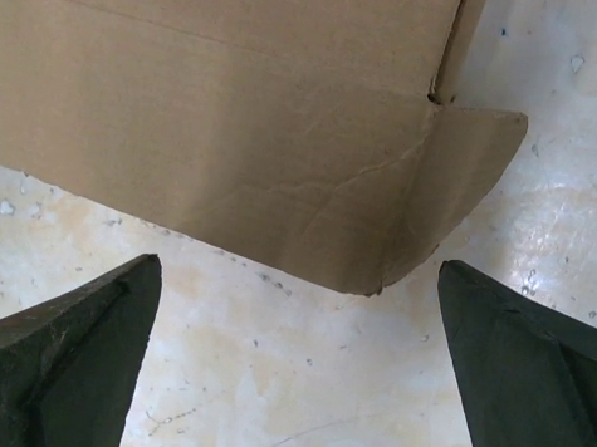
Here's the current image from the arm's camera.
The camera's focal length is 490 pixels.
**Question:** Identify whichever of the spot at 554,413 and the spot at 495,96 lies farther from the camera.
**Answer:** the spot at 495,96

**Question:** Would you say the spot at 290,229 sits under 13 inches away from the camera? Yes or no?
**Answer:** yes

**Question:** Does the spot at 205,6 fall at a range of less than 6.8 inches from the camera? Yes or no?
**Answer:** yes

